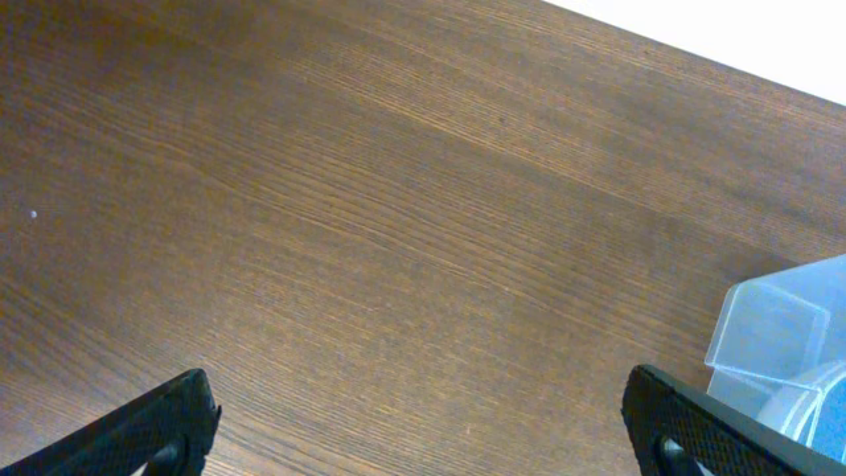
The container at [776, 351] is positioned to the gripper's right.
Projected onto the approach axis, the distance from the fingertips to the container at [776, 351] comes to 17 centimetres.
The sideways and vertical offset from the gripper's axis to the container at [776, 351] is 25 centimetres to the right and 13 centimetres down.
